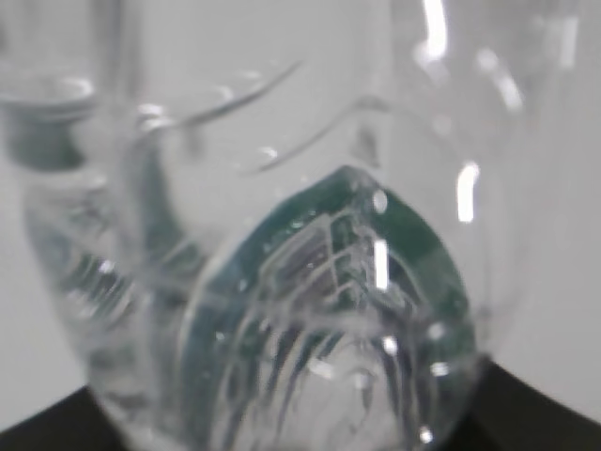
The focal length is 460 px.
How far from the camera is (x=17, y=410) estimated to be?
36.8 centimetres

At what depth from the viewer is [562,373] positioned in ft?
1.09

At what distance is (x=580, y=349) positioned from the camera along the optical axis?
0.34 meters

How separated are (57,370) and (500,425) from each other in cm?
42.8

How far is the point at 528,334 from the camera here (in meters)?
0.34

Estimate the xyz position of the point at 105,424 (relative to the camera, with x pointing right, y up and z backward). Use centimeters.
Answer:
(-2.7, -3.0, -6.4)

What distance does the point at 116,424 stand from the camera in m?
0.06

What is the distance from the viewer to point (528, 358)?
340mm

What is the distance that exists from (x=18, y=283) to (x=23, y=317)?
0.097ft

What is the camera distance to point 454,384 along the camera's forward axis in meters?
0.08

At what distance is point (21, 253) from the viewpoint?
0.35 metres

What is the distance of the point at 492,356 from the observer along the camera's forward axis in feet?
1.13

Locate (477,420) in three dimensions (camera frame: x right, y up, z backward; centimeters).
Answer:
(2.4, -3.0, -6.5)

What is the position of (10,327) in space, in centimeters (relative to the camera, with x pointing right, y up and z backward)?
(-22.0, -9.0, -35.1)
